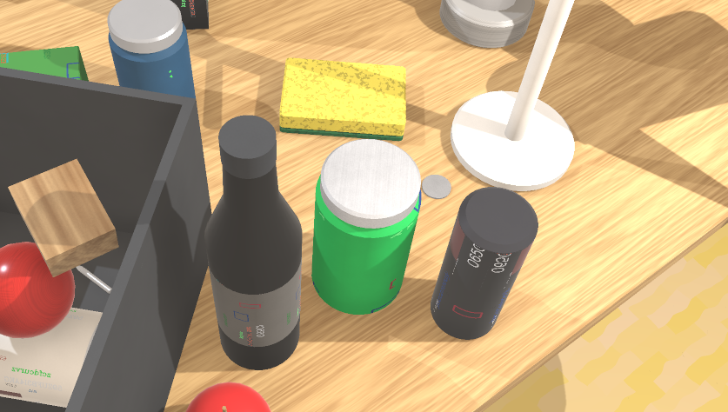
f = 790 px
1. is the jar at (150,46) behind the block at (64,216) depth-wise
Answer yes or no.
Yes.
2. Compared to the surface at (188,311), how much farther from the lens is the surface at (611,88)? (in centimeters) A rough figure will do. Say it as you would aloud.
Twenty centimetres.
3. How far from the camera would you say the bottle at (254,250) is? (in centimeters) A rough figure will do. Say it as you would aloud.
Forty-six centimetres.
